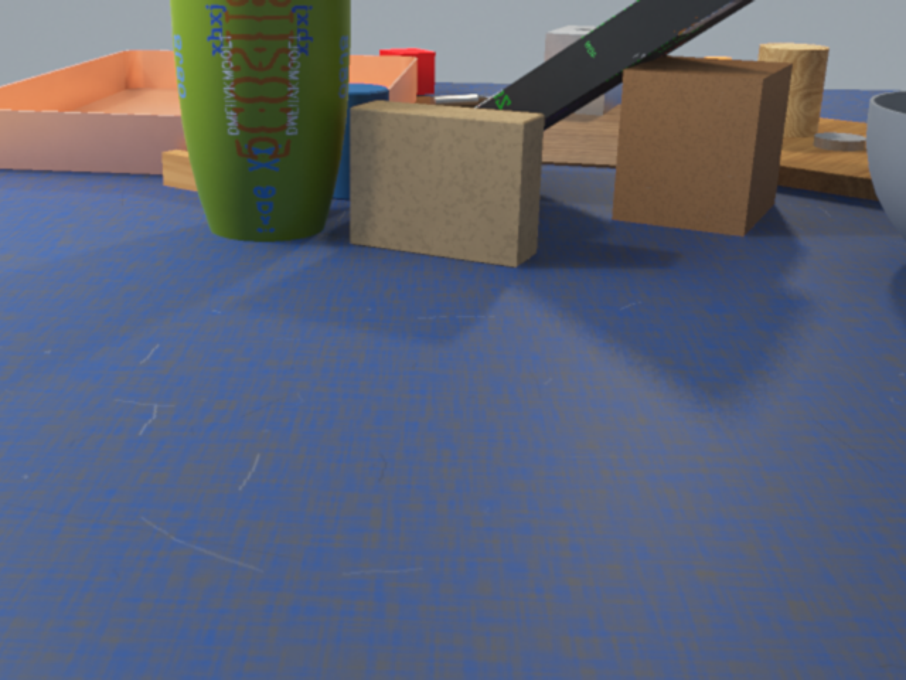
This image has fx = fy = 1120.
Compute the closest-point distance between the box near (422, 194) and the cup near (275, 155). 1.2 cm
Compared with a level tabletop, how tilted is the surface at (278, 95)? 86°
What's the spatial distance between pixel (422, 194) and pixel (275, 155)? 7.2 cm
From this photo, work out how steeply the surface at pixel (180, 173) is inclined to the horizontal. 90°
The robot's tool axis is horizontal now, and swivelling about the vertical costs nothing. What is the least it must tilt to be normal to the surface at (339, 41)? 1°
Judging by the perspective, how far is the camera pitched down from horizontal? 20°
